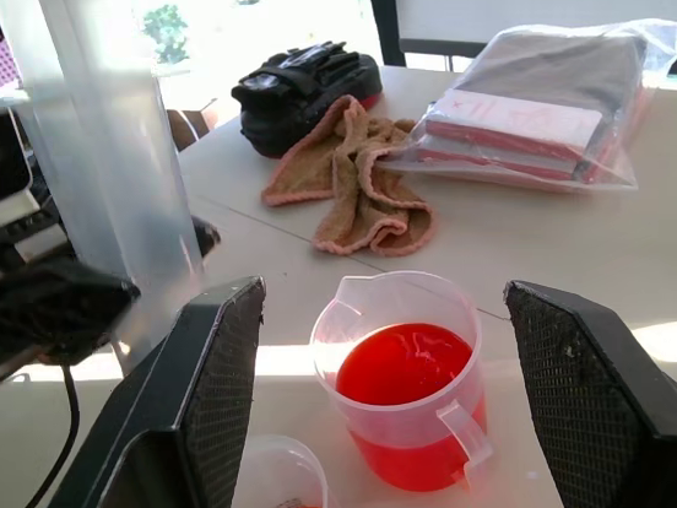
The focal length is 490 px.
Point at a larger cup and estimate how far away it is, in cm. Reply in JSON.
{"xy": [422, 444], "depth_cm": 25.2}
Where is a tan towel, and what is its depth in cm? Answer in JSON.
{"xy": [375, 212], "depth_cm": 49.5}
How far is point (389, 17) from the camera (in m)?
1.060
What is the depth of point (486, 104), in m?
0.495
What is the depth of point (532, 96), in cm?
49.3
